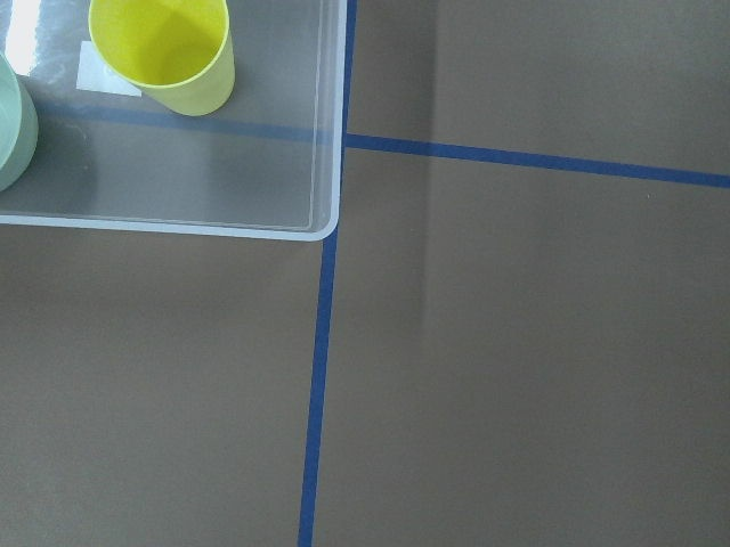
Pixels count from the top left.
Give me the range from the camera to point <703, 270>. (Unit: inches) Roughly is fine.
Estimated at 16 in.
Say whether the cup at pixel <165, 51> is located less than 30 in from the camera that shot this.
Yes
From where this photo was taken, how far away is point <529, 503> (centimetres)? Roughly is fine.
About 39 cm.
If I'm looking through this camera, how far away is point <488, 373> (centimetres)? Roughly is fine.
About 39 cm.
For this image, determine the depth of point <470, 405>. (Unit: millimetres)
392 mm from the camera.
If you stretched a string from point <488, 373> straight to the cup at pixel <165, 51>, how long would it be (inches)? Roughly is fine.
13 in
